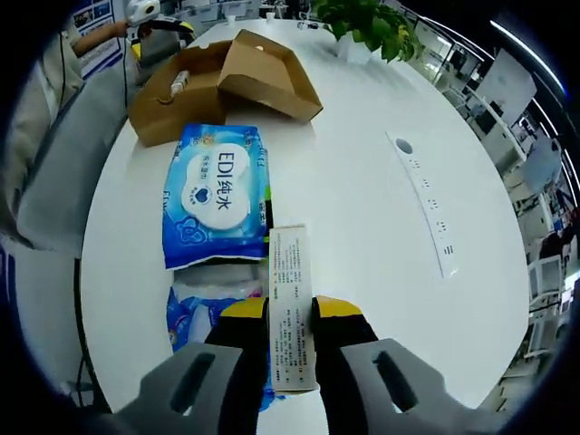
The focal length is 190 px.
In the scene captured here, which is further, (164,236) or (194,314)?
(164,236)

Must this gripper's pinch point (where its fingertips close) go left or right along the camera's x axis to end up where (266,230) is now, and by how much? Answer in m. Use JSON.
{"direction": "left", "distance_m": 0.034}

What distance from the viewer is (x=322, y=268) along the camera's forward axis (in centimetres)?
20.7

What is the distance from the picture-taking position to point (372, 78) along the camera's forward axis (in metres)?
0.454

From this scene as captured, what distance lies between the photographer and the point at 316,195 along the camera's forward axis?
0.245 m

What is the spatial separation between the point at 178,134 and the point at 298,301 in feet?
0.978

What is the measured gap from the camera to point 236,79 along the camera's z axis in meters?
0.184

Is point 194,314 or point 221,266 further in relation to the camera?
point 221,266

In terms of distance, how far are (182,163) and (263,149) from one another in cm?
10.0

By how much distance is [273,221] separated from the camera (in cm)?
21.5

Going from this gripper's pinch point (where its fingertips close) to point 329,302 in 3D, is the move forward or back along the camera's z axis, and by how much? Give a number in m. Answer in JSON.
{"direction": "back", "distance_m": 0.028}

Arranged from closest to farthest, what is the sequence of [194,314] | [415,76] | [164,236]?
[194,314] < [164,236] < [415,76]

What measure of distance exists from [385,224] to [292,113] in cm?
21.2

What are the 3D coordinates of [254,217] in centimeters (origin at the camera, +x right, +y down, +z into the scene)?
(-3.6, 0.3, 18.5)

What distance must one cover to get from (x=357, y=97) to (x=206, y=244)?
17.21 inches

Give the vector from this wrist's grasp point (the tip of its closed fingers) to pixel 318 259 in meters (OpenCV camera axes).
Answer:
(0.020, -0.004, 0.083)

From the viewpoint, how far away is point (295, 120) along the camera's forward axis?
0.994 ft

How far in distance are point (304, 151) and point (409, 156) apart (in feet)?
0.689

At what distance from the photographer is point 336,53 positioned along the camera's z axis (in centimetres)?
49.3

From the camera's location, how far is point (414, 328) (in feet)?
0.594

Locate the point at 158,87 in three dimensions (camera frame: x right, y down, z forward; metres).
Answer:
(-0.268, -0.256, 0.249)

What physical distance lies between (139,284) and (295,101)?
32.4cm

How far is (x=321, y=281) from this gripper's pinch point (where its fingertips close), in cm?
7.8

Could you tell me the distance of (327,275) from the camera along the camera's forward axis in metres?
0.204

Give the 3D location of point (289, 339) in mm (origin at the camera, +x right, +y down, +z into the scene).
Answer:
(-1, 74, 95)

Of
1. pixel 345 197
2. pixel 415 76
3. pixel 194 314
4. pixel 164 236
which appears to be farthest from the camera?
pixel 415 76

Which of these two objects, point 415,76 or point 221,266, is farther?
point 415,76
